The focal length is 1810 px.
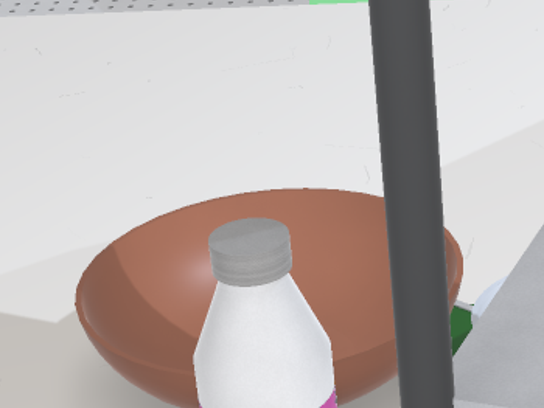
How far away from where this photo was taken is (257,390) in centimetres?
66.9

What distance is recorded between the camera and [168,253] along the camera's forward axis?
0.944m

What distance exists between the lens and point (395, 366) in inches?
32.33

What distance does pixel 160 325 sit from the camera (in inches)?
36.25

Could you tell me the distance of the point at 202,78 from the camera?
49.29 inches

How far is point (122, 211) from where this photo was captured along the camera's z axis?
1076mm

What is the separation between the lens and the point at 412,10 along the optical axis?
1.373ft

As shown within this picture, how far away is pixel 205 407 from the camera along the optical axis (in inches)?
27.07

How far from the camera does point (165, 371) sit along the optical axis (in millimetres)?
805
